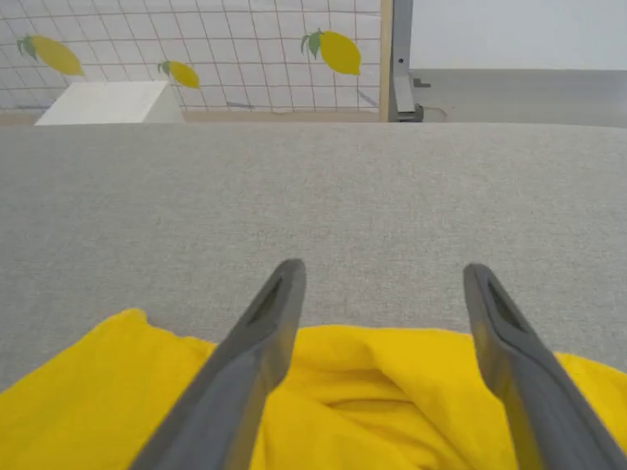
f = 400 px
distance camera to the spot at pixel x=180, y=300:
261 millimeters
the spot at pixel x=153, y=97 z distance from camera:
864 millimeters
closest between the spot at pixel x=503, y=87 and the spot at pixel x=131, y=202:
the spot at pixel x=131, y=202
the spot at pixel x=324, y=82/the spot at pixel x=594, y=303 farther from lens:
the spot at pixel x=324, y=82
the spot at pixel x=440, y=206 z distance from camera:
297 millimeters
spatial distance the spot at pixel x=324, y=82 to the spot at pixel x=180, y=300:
705 millimeters
